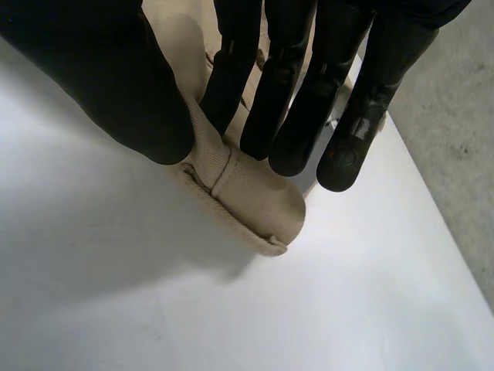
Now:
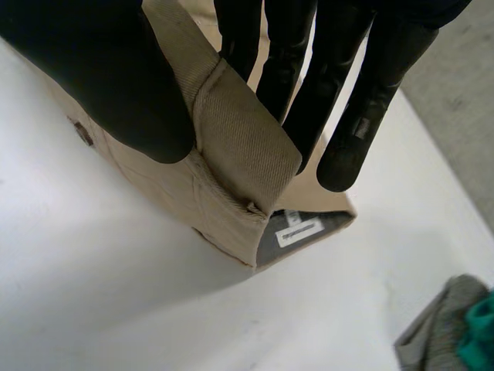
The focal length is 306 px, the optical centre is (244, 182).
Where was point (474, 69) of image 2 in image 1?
[486, 114]
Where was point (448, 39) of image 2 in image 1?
[457, 76]
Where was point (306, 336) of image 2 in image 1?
out of view
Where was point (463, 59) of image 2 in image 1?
[474, 101]
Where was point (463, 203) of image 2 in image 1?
[460, 274]
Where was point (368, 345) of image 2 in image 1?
out of view
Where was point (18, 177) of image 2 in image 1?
out of view
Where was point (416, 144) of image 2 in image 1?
[411, 193]
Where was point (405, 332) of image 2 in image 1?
out of view
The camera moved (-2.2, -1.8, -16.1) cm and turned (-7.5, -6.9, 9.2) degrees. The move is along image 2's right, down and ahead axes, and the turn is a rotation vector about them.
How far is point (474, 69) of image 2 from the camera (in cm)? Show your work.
Same point in image 1: (486, 114)
Lens distortion: small
Without the rotation = (486, 114) rotated by (7.5, 6.9, -9.2) degrees = (547, 12)
Parallax in x = 547 − 474 = 73 px
Pixels from centre = 547 − 244 = 303 px
Depth = (focal length × move right − pixels from centre × move ahead) ÷ parallax = (306 × (-2.2) − 303 × (-16.1)) ÷ 73 = (-673.2 − (-4878.3)) ÷ 73 = 4205.1 ÷ 73 = 57.6 cm
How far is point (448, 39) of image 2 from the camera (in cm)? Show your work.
Same point in image 1: (457, 76)
Lens distortion: small
Without the rotation = (457, 76) rotated by (7.5, 6.9, -9.2) degrees = (507, -27)
Parallax in y = -27 − 39 = -66 px
Pixels from centre = -27 − 182 = -209 px
Depth = (focal length × move down − pixels from centre × move ahead) ÷ parallax = (306 × (-1.8) − (-209) × (-16.1)) ÷ (-66) = (-550.8 − 3364.9) ÷ (-66) = -3915.7 ÷ (-66) = 59.3 cm
